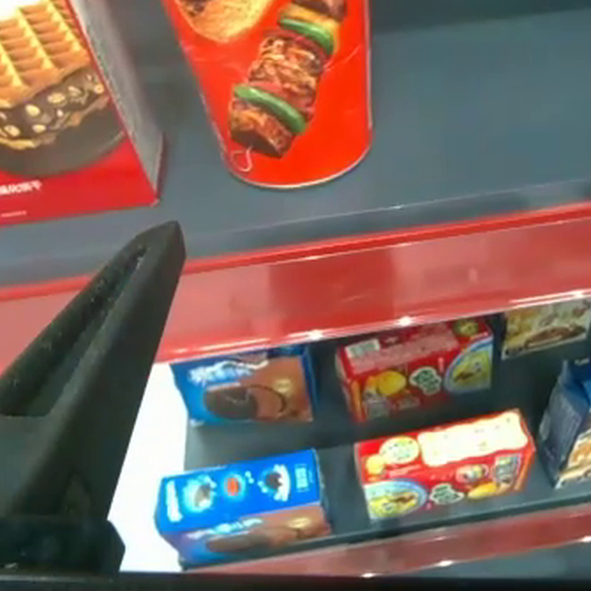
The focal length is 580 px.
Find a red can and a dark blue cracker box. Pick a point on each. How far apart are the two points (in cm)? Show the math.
Red can: at (269, 11), depth ≈ 18.4 cm
Dark blue cracker box: at (242, 508), depth ≈ 46.3 cm
Gap across the image ≈ 27.9 cm
Depth gap = 46.3 - 18.4 = 27.9 cm
Distance = √(gap across the image² + depth gap²) = √(27.9² + 27.9²) = 39.5 cm
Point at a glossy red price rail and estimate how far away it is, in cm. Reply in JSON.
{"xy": [351, 284], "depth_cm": 21.5}
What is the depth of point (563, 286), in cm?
22.8
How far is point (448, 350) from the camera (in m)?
0.552
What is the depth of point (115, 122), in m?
0.201
